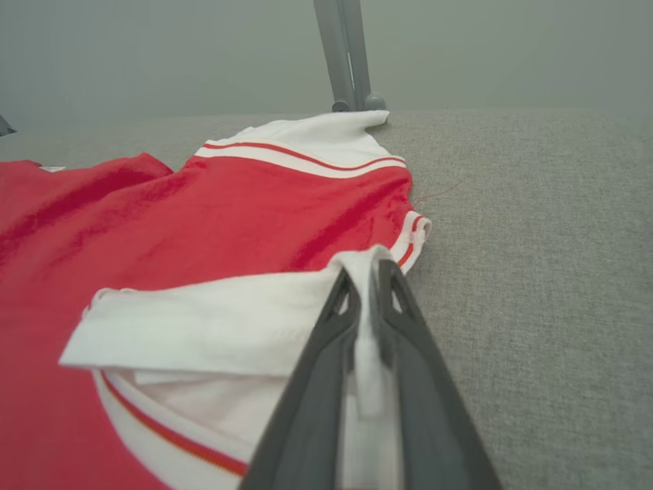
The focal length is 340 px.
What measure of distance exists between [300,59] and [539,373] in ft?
2.066

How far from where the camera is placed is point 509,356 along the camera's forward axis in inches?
5.01

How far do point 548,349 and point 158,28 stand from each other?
2.596 ft

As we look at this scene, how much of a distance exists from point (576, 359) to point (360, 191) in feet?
0.435

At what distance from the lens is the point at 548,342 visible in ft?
0.416

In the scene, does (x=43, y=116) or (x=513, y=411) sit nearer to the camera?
(x=513, y=411)

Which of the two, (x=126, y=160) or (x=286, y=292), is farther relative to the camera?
(x=126, y=160)

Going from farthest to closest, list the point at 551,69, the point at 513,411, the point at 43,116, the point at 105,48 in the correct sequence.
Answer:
the point at 43,116
the point at 105,48
the point at 551,69
the point at 513,411

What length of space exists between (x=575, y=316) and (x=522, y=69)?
1.737ft

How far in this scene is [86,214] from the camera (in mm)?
228

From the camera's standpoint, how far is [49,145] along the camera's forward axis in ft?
1.328

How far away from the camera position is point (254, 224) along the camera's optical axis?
7.73 inches

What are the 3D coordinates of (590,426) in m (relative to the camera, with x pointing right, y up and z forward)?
(0.091, -0.063, 0.106)

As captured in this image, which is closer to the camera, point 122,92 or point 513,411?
point 513,411

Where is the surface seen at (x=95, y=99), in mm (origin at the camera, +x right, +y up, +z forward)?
(-540, 341, 818)

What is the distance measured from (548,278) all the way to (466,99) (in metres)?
0.525

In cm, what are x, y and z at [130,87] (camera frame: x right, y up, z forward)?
(-42.8, 34.5, 76.1)

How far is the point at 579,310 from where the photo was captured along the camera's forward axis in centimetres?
13.2

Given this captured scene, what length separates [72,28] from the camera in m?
0.691

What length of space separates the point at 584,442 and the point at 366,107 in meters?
0.629

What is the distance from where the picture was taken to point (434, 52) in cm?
53.3

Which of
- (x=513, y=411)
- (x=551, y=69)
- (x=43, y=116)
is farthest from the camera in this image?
(x=43, y=116)

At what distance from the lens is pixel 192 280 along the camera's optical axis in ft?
0.584
